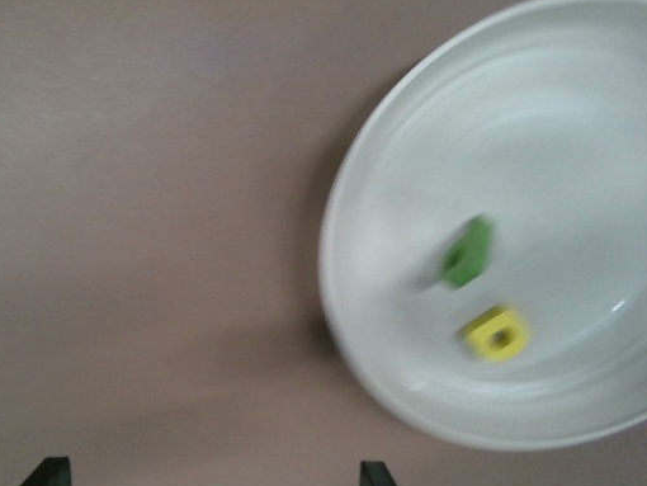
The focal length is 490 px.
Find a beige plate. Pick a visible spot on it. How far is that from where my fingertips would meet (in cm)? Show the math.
Where the fingertips would meet: at (219, 471), depth ≈ 16.4 cm
Beige plate: at (553, 405), depth ≈ 24.7 cm
Ahead = object depth − fingertip depth = 24.7 − 16.4 = 8.3 cm
Right of the fingertips ≈ 16.4 cm
Down from the fingertips ≈ -0.2 cm
Straight-line distance = √(ahead² + right² + down²) = √(8.3² + 16.4² + (-0.2)²) = 18.4 cm
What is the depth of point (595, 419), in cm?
24.1
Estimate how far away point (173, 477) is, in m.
0.290
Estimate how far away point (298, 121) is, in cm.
22.1
